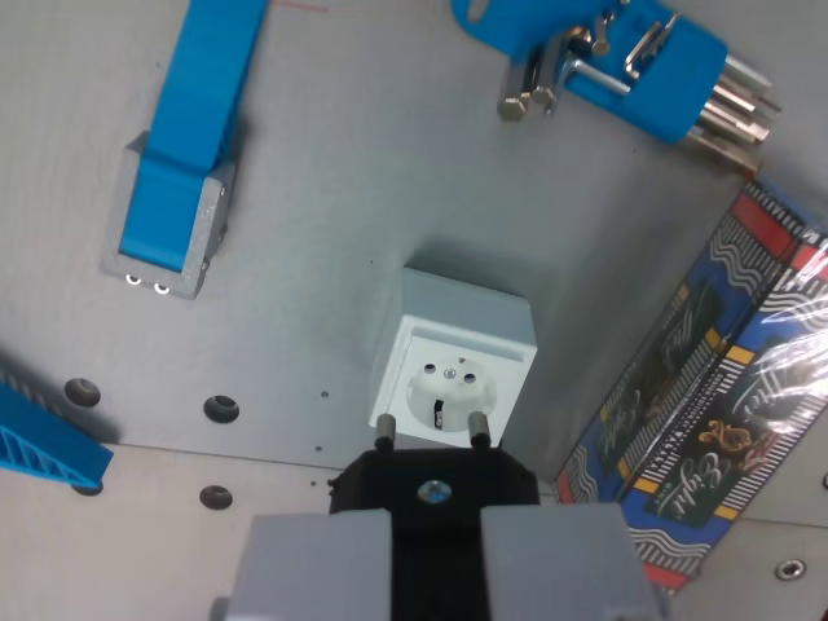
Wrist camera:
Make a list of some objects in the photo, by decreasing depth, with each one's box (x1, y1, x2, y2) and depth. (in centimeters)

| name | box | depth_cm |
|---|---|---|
| blue plastic part | [0, 382, 113, 488] | 37.7 |
| white power socket | [370, 268, 537, 446] | 33.2 |
| blue and gray clamp | [102, 0, 268, 299] | 31.3 |
| blue plastic part | [568, 0, 727, 142] | 31.2 |
| blue tool holder | [452, 0, 728, 142] | 31.2 |
| blue and gray clamp | [452, 0, 780, 173] | 30.8 |

